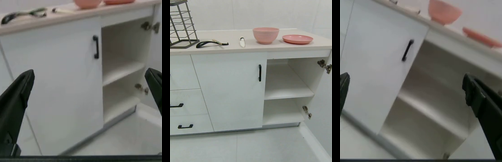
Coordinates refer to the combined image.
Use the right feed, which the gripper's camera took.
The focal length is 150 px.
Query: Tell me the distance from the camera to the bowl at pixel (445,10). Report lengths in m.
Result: about 0.586 meters
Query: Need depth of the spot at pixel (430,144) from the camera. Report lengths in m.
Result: about 0.897 meters
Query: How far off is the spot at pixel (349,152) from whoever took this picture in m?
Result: about 0.766 meters
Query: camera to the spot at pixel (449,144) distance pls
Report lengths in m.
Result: about 0.853 meters
